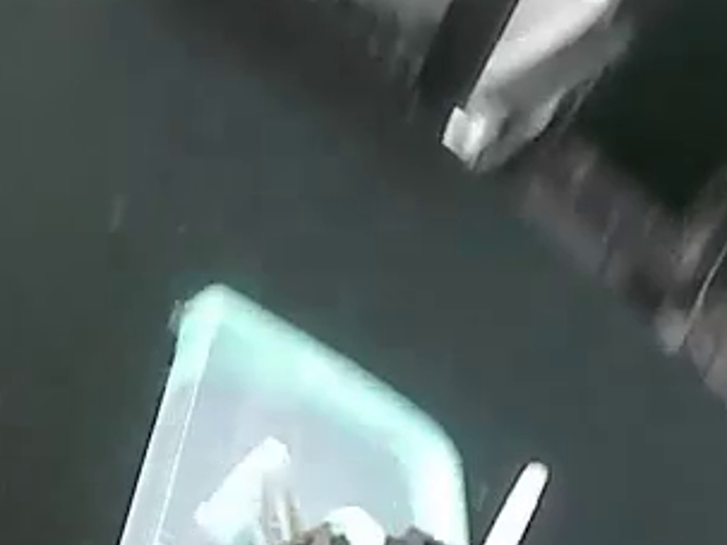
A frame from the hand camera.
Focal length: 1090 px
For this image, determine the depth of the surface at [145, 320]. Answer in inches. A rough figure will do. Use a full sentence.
The camera sees the surface at [145, 320] at a depth of 18 inches.

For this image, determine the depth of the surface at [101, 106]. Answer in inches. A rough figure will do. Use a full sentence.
The camera sees the surface at [101, 106] at a depth of 20 inches.

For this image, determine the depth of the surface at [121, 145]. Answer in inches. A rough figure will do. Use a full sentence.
The camera sees the surface at [121, 145] at a depth of 20 inches.

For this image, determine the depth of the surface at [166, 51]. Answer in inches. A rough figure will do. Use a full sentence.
The camera sees the surface at [166, 51] at a depth of 22 inches.

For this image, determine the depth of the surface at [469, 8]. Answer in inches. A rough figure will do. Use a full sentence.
The camera sees the surface at [469, 8] at a depth of 24 inches.

